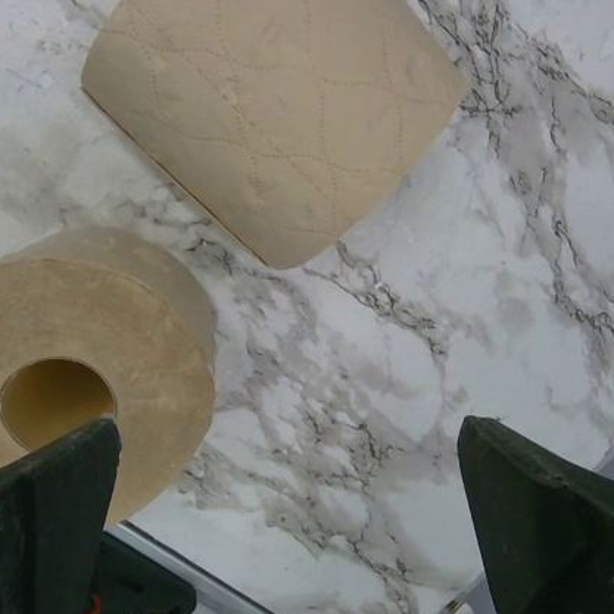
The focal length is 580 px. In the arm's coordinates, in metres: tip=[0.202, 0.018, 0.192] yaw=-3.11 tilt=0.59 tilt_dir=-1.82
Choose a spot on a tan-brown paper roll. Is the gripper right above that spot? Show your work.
Tan-brown paper roll: at (87, 324)
Spot straight below the gripper: (235, 289)
Offset right in the image ≈ -0.060 m
Offset up in the image ≈ 0.011 m, after correcting for the viewing angle (in raw pixels, the point is below the landing spot)
Image right, in the arm's axes = (cos(yaw), sin(yaw)) = (cos(-3.11), sin(-3.11)) = (-1.000, -0.032)
Image up, in the arm's axes = (-sin(yaw), cos(yaw)) = (0.032, -1.000)
Move = offset right × image right + offset up × image up = -0.060 × (-1.000, -0.032) + 0.011 × (0.032, -1.000) = (0.060, -0.009) m
New position = tip + move = (0.202, 0.018) + (0.060, -0.009) = (0.262, 0.009) m
Length of the move = √(0.060² + (-0.009)²) = 0.061 m
Lined up (within 0.02 m)? 0.061 ≥ 0.02, so no
